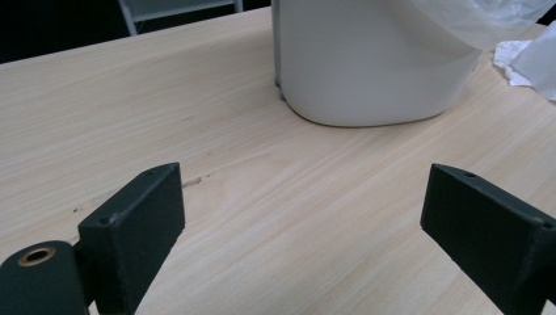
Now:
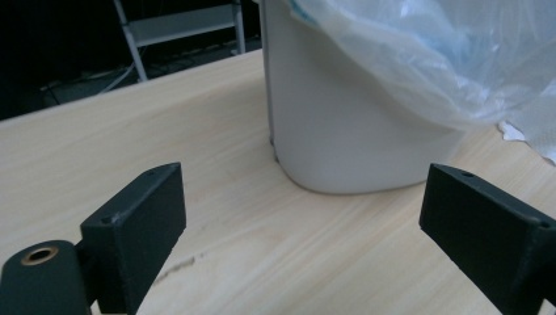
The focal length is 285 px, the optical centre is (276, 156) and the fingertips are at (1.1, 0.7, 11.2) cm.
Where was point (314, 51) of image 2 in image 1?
out of view
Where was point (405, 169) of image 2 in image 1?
[414, 102]
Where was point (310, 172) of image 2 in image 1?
[316, 106]
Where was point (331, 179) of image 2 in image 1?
[337, 112]
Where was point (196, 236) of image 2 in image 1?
[201, 160]
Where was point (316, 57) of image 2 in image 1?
out of view
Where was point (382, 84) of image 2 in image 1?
out of view
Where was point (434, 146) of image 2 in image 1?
[444, 74]
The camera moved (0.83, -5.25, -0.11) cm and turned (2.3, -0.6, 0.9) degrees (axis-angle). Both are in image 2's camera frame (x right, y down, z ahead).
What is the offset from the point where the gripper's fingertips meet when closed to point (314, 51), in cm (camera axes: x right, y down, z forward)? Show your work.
In image 1: out of view, so can't triangulate
Estimated depth ≈ 17.6 cm
Right of the camera = (x − centre x) × depth ÷ focal length = (314 − 276) × 17.6 ÷ 285 = 2.3 cm
Down from the camera = (y − centre y) × depth ÷ focal length = (51 − 156) × 17.6 ÷ 285 = -6.5 cm
Offset = (right, down, depth) − fingertips = (2.3, -6.5, 17.6) − (1.1, 0.7, 11.2) = (1.2, -7.2, 6.4) cm
Between the fingers? no
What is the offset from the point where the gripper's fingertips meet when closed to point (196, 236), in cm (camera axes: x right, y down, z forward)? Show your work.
In image 1: (201, 160)
Lens distortion: small
Without the rotation = (201, 160) rotated by (-2.3, 0.6, -0.9) degrees = (204, 173)
Shift in y = 173 − 236 = -63 px
Pixels from centre = 173 − 156 = 17 px
Depth = (focal length × move down − pixels from centre × move ahead) ÷ shift = (285 × (-5.25) − 17 × (-0.11)) ÷ (-63) = (-1496.25 − (-1.87)) ÷ (-63) = -1494.38 ÷ (-63) = 23.7 cm
Right of the camera = (x − centre x) × depth ÷ focal length = (196 − 276) × 23.7 ÷ 285 = -6.7 cm
Down from the camera = (y − centre y) × depth ÷ focal length = (236 − 156) × 23.7 ÷ 285 = 6.7 cm
Offset = (right, down, depth) − fingertips = (-6.7, 6.7, 23.7) − (1.1, 0.7, 11.2) = (-7.8, 6.0, 12.5) cm
Between the fingers? no
